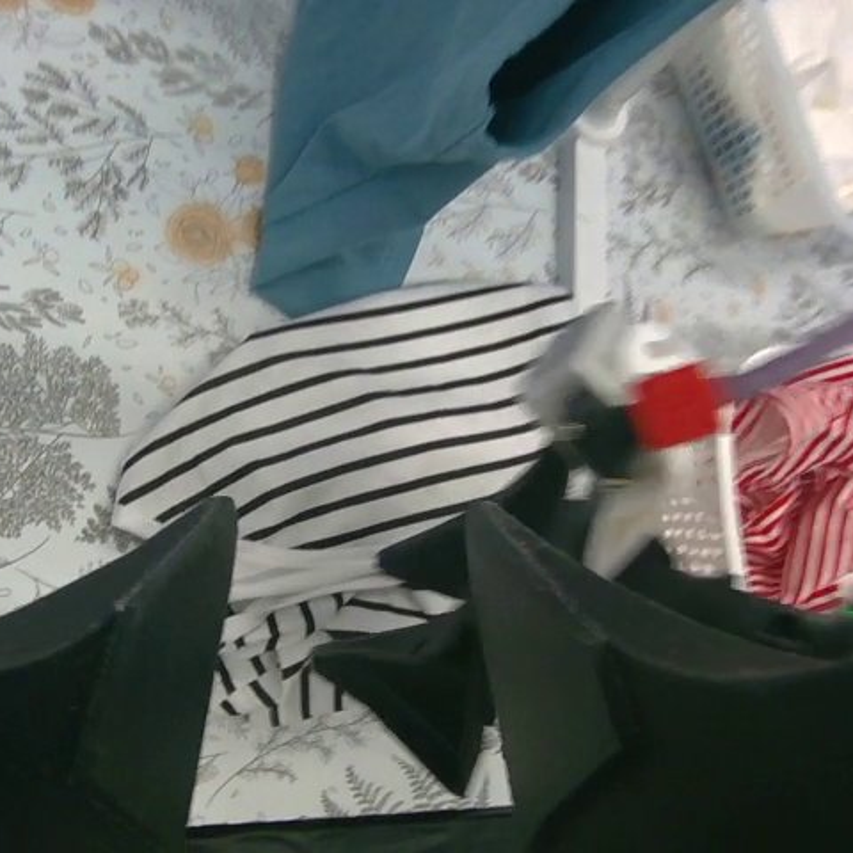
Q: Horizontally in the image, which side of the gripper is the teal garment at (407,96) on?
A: right
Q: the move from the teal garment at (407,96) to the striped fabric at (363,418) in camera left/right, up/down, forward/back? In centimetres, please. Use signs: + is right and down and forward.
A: (-2.1, 15.4, 5.1)
